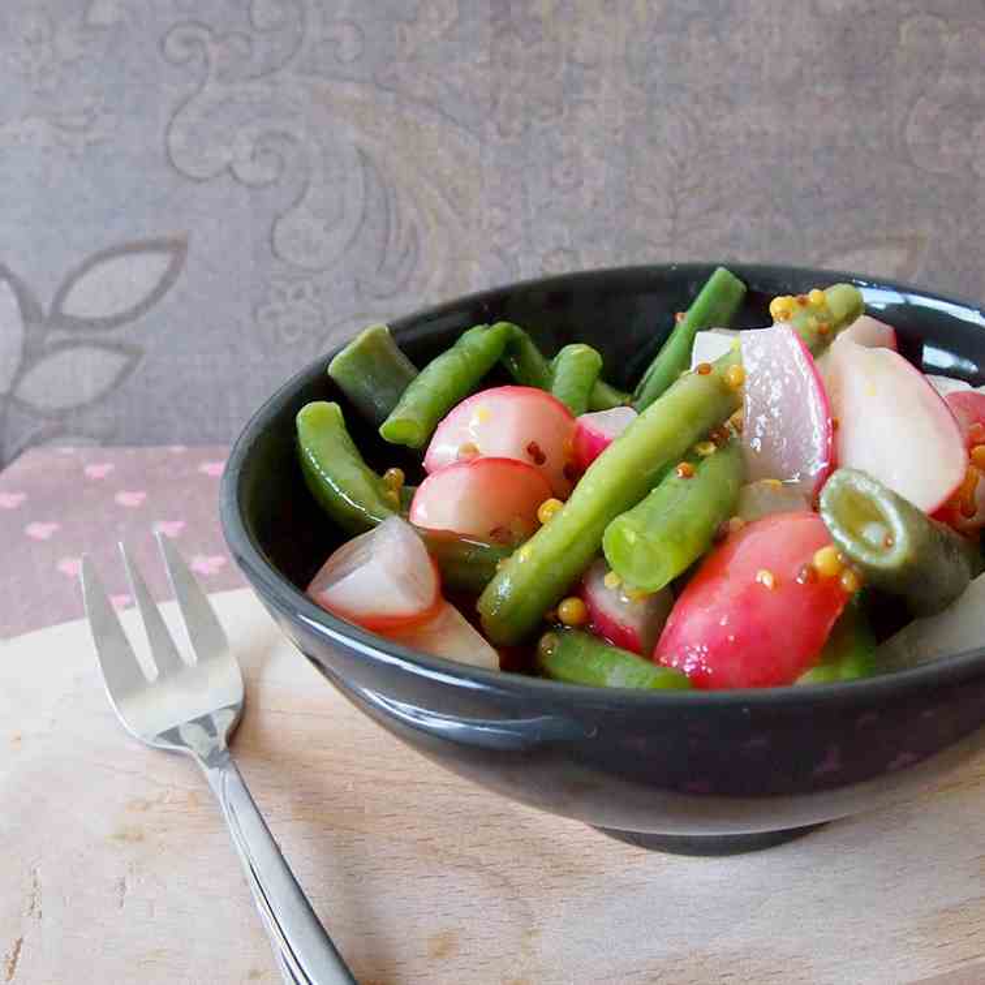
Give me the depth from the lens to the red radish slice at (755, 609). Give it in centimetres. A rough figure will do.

The depth is 23 cm.

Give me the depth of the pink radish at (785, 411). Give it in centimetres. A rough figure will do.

The depth is 27 cm.

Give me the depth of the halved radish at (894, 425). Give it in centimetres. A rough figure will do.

The depth is 26 cm.

